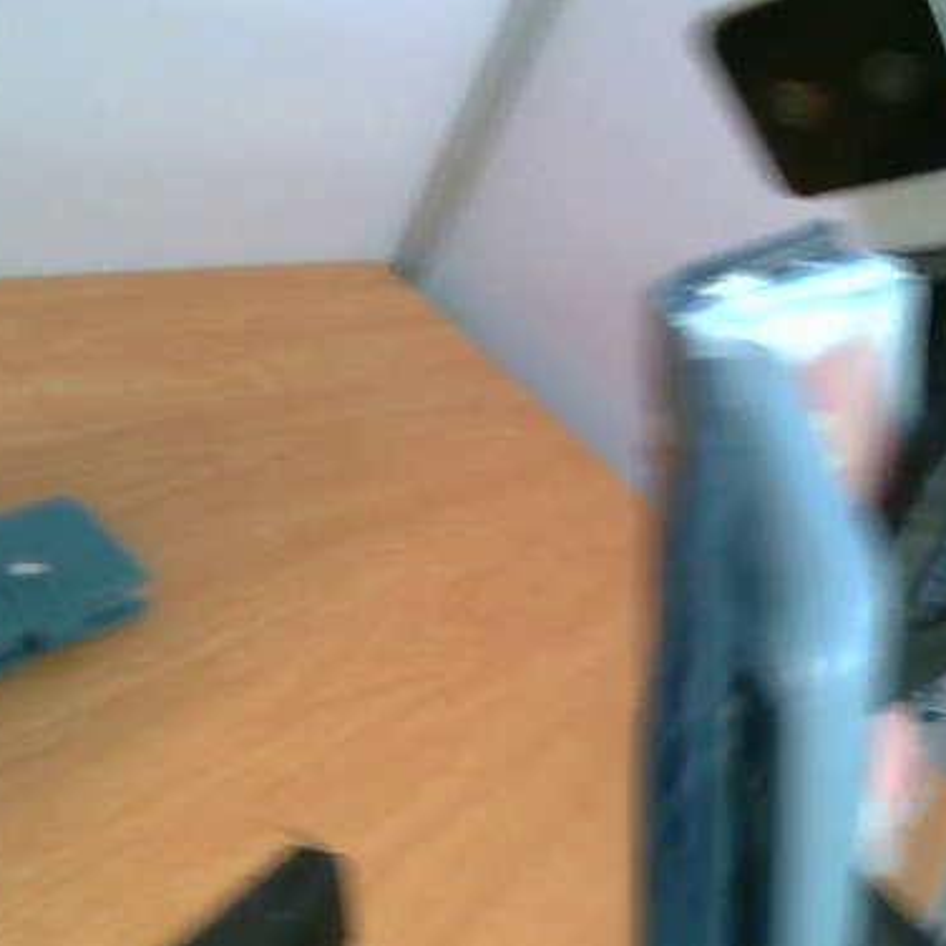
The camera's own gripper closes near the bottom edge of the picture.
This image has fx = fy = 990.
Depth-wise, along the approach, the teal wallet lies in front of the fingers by 31.4 centimeters.
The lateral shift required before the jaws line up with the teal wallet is 25.3 centimeters left.
